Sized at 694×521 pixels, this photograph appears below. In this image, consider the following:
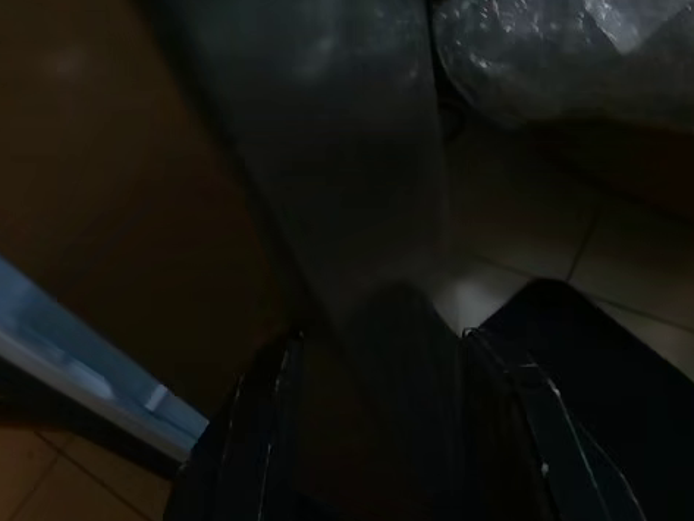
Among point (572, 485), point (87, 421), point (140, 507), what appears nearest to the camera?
point (572, 485)

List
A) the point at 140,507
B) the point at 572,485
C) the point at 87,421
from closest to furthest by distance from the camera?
1. the point at 572,485
2. the point at 87,421
3. the point at 140,507

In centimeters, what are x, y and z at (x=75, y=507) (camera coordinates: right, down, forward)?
(-38.7, 35.2, 80.8)

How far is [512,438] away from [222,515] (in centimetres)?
4.1

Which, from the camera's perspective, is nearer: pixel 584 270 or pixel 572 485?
pixel 572 485

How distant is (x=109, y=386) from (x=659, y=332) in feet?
2.22

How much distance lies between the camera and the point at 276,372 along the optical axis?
0.09 metres

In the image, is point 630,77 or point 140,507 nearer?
point 630,77

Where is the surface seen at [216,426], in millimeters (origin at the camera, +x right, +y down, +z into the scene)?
(-18, 23, 81)

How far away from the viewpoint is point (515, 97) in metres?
0.61

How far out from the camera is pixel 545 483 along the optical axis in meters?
0.07

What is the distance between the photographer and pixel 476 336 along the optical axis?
105mm

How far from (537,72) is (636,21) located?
0.10m

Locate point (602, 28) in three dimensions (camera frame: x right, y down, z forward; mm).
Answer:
(236, -214, 543)

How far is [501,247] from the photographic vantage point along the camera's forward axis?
0.89 metres

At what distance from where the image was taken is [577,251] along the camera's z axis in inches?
33.66

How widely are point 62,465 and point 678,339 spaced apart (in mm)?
880

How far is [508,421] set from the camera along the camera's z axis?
0.08 meters

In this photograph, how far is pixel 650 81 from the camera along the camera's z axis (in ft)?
1.79

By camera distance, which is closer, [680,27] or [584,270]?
[680,27]

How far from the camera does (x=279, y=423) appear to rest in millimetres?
78

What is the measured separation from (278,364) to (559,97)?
1.913 ft

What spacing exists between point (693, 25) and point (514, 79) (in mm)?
161
